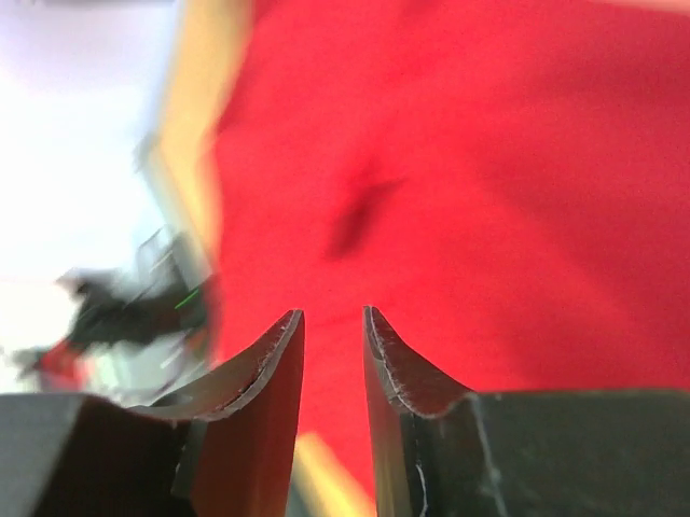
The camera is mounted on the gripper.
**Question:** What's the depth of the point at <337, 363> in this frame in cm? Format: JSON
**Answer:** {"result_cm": 33.6}

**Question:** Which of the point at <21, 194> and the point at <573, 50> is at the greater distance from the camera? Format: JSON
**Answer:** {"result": "point at <21, 194>"}

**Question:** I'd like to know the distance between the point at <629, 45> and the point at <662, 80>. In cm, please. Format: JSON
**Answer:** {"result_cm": 2.0}

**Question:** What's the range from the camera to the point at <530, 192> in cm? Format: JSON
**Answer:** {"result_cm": 20.3}

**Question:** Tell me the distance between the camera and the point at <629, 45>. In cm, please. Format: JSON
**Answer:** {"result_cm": 16.7}

